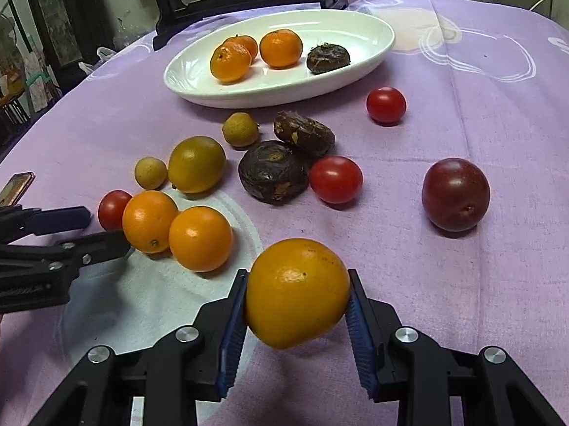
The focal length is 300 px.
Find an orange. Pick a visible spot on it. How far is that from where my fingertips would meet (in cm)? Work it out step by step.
Where the fingertips would meet: pixel (300, 284), depth ≈ 12.9 cm
Orange: pixel (298, 291), depth ≈ 9.3 cm
Forward = object depth - fingertip depth = 9.3 - 12.9 = -3.6 cm
Right of the fingertips ≈ -0.1 cm
Down from the fingertips ≈ -0.8 cm
Straight-line distance = sqrt(forward^2 + right^2 + down^2) = sqrt((-3.6)^2 + (-0.1)^2 + (-0.8)^2) = 3.7 cm
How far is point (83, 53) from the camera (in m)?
1.16
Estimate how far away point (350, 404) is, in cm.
10.6
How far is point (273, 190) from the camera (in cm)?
17.3
